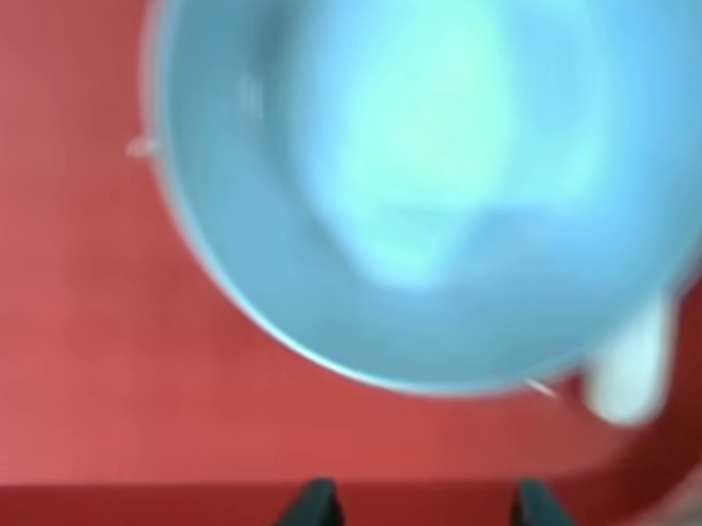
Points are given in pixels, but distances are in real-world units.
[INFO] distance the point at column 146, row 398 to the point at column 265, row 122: 7.7 cm.
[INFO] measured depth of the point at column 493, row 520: 21.2 cm.
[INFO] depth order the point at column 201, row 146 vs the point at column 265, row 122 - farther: The point at column 265, row 122.
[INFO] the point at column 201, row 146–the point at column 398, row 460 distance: 10.6 cm.
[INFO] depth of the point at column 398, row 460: 21.4 cm.
